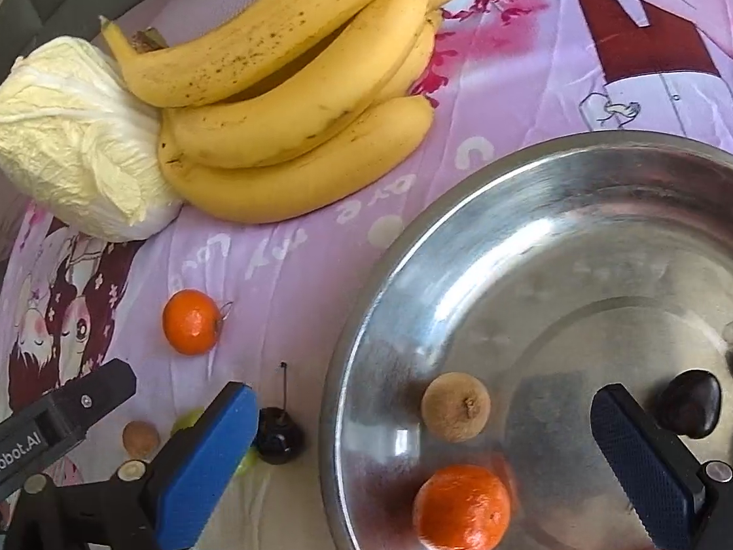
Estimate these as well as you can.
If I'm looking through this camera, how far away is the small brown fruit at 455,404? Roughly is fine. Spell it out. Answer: Fourteen centimetres
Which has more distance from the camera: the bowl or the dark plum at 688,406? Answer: The bowl
